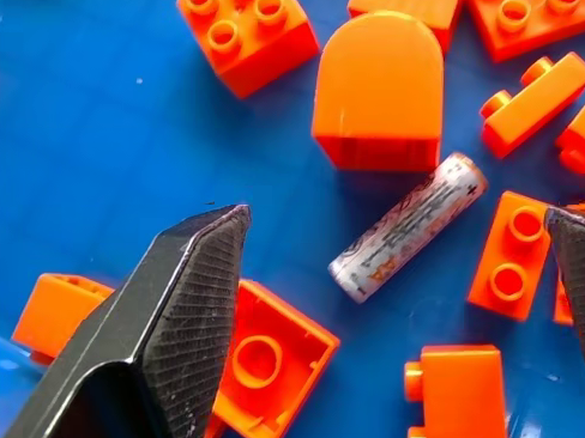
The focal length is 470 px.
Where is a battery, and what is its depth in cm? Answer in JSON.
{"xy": [452, 188], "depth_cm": 12.0}
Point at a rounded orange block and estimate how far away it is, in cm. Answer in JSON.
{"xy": [377, 120], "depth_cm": 11.4}
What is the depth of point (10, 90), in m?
0.163
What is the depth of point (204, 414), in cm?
7.4
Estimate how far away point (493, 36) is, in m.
0.141
